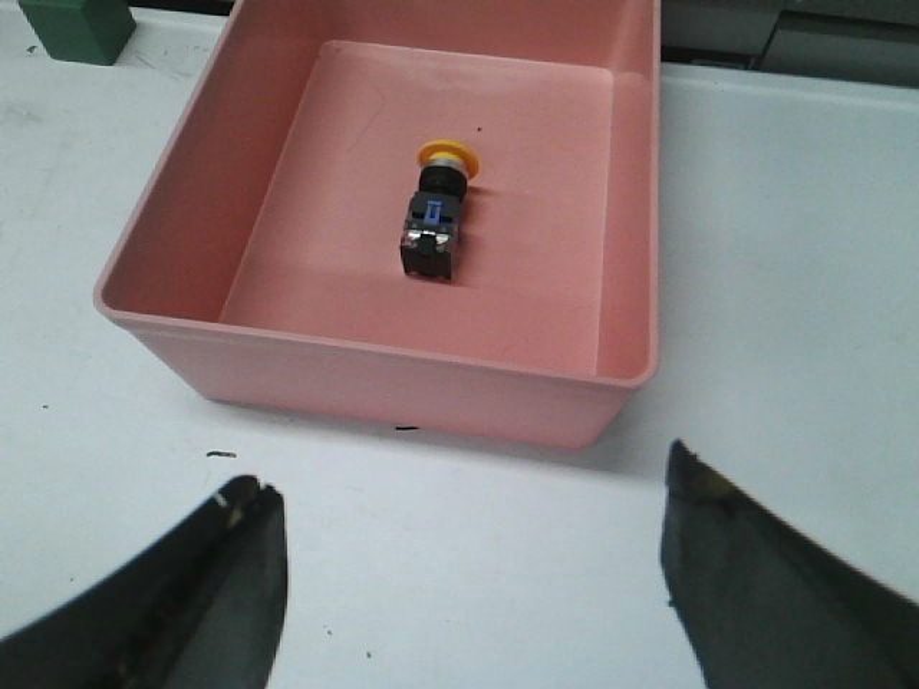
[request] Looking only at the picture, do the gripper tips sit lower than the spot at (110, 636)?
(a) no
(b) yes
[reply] (a) no
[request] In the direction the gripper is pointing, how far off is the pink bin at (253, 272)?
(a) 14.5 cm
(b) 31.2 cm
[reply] (b) 31.2 cm
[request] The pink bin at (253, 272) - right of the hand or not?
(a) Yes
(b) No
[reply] (b) No
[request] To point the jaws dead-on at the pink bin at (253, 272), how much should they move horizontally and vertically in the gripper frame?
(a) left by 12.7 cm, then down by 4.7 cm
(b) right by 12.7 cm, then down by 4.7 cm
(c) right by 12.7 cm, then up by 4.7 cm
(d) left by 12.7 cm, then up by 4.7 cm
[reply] (a) left by 12.7 cm, then down by 4.7 cm
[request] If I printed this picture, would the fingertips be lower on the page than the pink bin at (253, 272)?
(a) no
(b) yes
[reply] (b) yes
